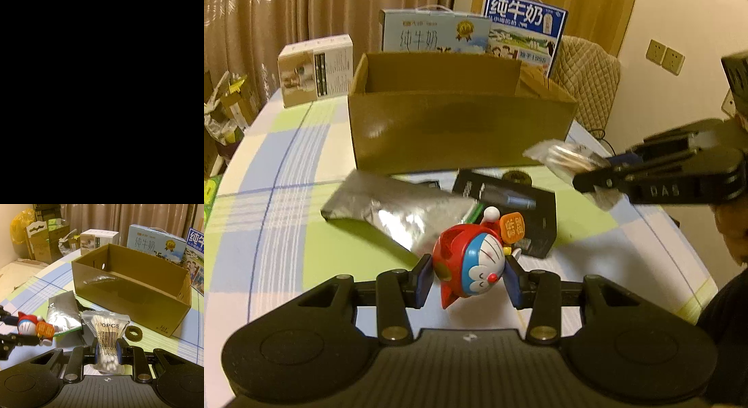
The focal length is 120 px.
**For this image, determine the depth of the cardboard box at (131,296). Roughly is fine.**
About 29 cm

**Need depth of point (59,351) from the camera. Roughly is fine.**
About 8 cm

**What distance is point (156,273) from the camera at? Roughly is fine.**
About 42 cm

**What is the depth value of point (27,245)? Roughly is fine.**
About 113 cm

**Next, the distance between point (59,351) and point (27,245). Roughly is fine.**
About 153 cm

**How far into the scene is point (112,306), counting from the camera? Roughly is fine.**
About 35 cm

**Report the depth value at point (199,293). Roughly is fine.**
About 46 cm

**As seen in the photo, which lies farther from the camera: point (80,324) or point (150,317)?**
Point (150,317)

